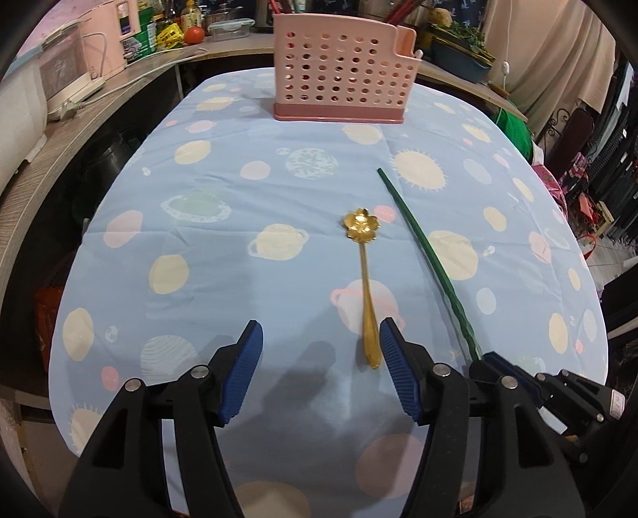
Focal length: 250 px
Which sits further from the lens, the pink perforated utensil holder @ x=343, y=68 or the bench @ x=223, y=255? pink perforated utensil holder
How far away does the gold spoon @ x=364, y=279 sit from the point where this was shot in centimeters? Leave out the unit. 17.4
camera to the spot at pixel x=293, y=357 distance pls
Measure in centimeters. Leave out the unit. 14.2
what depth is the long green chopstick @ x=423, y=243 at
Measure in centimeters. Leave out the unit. 19.4
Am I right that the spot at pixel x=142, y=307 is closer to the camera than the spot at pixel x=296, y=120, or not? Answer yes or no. Yes
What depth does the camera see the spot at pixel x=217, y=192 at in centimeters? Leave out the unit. 20.6
